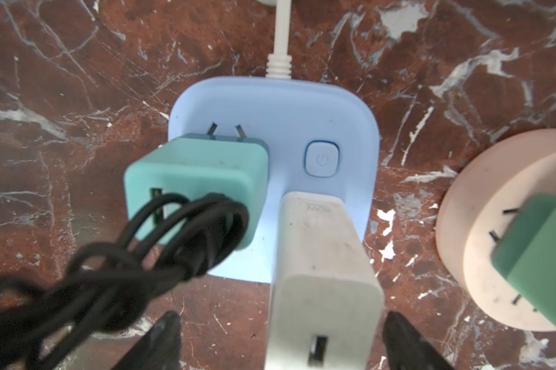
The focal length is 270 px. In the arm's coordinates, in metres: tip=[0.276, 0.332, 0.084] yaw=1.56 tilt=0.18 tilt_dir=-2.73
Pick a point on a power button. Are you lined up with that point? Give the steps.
Power button: at (321, 155)
Where the gripper would land: (275, 324)
Error right in the image ≈ 0.018 m
Error up in the image ≈ 0.046 m
Image right, in the arm's axes = (cos(yaw), sin(yaw)) = (cos(1.56), sin(1.56)) = (0.011, 1.000)
Image up, in the arm's axes = (-sin(yaw), cos(yaw)) = (-1.000, 0.011)
Move = error right × image right + error up × image up = 0.018 × (0.011, 1.000) + 0.046 × (-1.000, 0.011) = (-0.046, 0.019) m
New position = tip + move = (0.276, 0.332) + (-0.046, 0.019) = (0.230, 0.351) m
Length of the move = √((-0.046)² + 0.019²) = 0.050 m
Lined up (within 0.02 m)? 0.050 ≥ 0.02, so no
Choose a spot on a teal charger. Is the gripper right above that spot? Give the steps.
Teal charger: at (200, 165)
Where the gripper would land: (275, 324)
Error right in the image ≈ -0.023 m
Error up in the image ≈ 0.054 m
Image right, in the arm's axes = (cos(yaw), sin(yaw)) = (cos(1.56), sin(1.56)) = (0.011, 1.000)
Image up, in the arm's axes = (-sin(yaw), cos(yaw)) = (-1.000, 0.011)
Move = error right × image right + error up × image up = -0.023 × (0.011, 1.000) + 0.054 × (-1.000, 0.011) = (-0.054, -0.022) m
New position = tip + move = (0.276, 0.332) + (-0.054, -0.022) = (0.222, 0.310) m
Length of the move = √((-0.054)² + (-0.022)²) = 0.058 m
Lined up (within 0.02 m)? 0.058 ≥ 0.02, so no
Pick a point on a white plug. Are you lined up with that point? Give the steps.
White plug: at (327, 293)
Where the gripper would land: (275, 324)
Error right in the image ≈ 0.016 m
Error up in the image ≈ 0.022 m
Image right, in the arm's axes = (cos(yaw), sin(yaw)) = (cos(1.56), sin(1.56)) = (0.011, 1.000)
Image up, in the arm's axes = (-sin(yaw), cos(yaw)) = (-1.000, 0.011)
Move = error right × image right + error up × image up = 0.016 × (0.011, 1.000) + 0.022 × (-1.000, 0.011) = (-0.022, 0.016) m
New position = tip + move = (0.276, 0.332) + (-0.022, 0.016) = (0.254, 0.348) m
Length of the move = √((-0.022)² + 0.016²) = 0.027 m
Lined up (within 0.02 m)? 0.027 ≥ 0.02, so no
